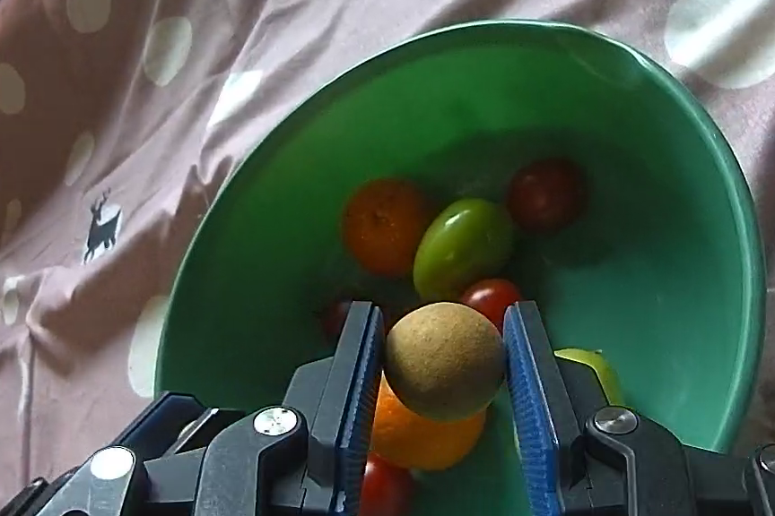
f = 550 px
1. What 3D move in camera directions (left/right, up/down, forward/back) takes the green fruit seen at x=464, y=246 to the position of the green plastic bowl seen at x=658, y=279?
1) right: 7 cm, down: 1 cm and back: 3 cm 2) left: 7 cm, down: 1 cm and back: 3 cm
1
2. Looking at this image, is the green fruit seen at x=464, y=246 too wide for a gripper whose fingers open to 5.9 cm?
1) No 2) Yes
1
